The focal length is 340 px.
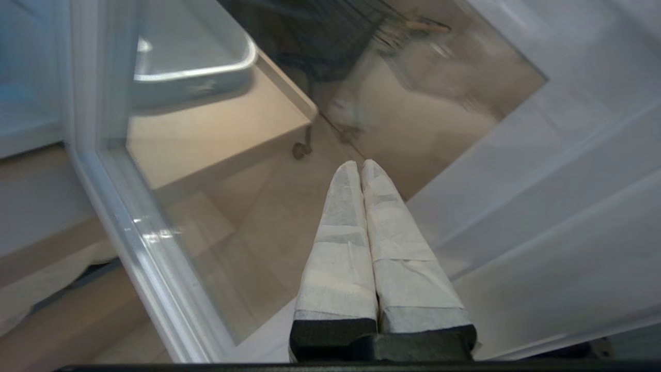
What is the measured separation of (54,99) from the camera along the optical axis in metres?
0.36

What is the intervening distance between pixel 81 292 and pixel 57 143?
494mm

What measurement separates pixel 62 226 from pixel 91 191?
0.05 m

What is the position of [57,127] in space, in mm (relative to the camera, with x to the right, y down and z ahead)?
(-329, -73, 400)

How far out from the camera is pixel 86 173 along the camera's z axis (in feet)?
1.32

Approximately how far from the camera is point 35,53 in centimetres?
32.5

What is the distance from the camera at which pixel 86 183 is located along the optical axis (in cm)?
39.9

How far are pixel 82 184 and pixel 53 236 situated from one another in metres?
0.07

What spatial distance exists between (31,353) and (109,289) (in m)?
0.17

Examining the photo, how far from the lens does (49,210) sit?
39.0cm

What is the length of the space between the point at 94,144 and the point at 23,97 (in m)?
0.08

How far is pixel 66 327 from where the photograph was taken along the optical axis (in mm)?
721

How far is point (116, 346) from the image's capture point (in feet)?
3.49

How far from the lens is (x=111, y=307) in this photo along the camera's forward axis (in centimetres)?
78.3

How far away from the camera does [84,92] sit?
1.136 ft

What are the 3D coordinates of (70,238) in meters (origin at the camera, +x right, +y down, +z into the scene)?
(-0.334, 0.064, 0.426)

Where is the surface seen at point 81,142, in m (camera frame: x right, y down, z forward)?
(-0.298, -0.056, 0.398)

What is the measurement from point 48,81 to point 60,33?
84 millimetres
